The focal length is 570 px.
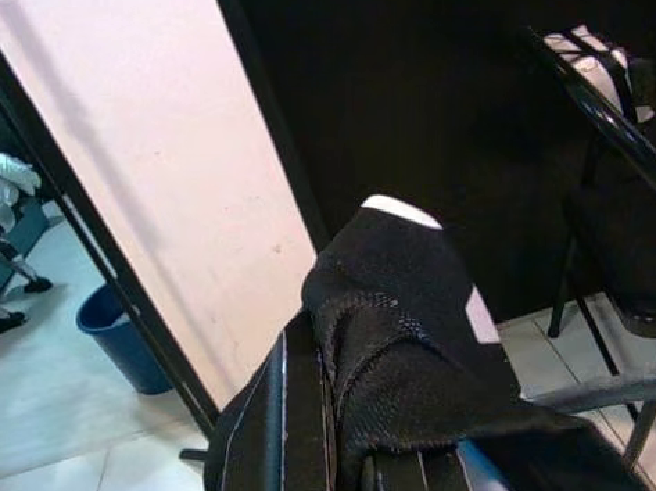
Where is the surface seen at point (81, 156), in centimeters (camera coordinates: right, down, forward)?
(-40.5, -14.7, 90.2)

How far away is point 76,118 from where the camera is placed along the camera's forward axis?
872 millimetres

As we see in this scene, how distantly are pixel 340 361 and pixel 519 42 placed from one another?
93.2 centimetres

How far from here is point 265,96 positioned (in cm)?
88.0

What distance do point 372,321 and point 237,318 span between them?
3.351 feet

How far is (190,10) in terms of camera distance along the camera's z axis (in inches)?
32.08

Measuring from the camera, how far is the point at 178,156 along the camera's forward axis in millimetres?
917

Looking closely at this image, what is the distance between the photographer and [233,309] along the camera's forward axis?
107.0 cm

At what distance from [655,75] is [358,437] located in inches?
31.02

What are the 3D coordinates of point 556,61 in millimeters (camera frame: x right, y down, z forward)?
(286, -231, 726)

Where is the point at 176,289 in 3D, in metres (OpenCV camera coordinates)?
(-0.282, 0.081, 1.039)

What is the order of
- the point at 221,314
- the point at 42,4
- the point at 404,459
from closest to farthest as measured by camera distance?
the point at 404,459 → the point at 42,4 → the point at 221,314

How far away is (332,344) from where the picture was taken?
8.0 centimetres

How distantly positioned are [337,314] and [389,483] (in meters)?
0.028

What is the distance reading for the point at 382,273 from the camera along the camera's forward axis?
0.340ft

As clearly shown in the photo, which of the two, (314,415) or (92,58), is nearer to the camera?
(314,415)

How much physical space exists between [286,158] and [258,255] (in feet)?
0.638

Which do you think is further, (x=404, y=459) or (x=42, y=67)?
(x=42, y=67)

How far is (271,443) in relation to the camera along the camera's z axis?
6.9 cm

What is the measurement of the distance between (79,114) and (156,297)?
1.178 ft

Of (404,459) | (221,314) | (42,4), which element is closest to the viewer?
(404,459)

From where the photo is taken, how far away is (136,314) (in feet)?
3.459
